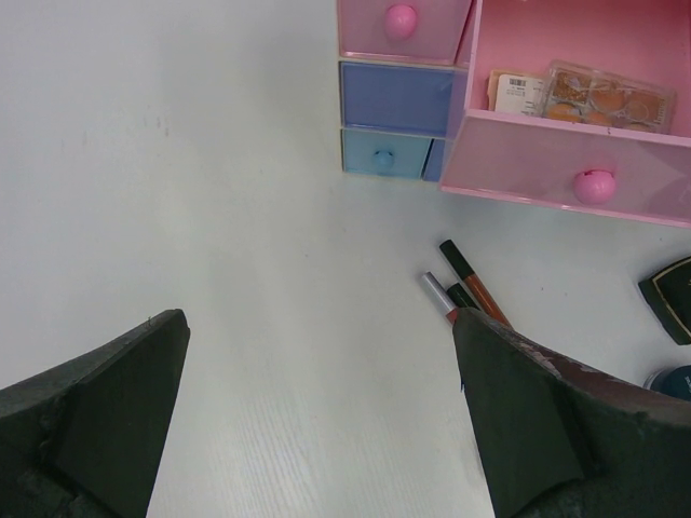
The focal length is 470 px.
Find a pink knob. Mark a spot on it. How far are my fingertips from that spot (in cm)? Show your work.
Where the fingertips would meet: pixel (319, 318), depth ≈ 14.9 cm
Pink knob: pixel (593, 183), depth ≈ 22.7 cm
Forward = object depth - fingertip depth = 22.7 - 14.9 = 7.8 cm
Right of the fingertips ≈ 13.3 cm
Down from the fingertips ≈ -5.6 cm
Straight-line distance = √(forward² + right² + down²) = √(7.8² + 13.3² + (-5.6)²) = 16.4 cm
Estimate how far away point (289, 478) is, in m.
0.379
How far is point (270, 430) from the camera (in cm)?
39.1
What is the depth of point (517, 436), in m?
0.101
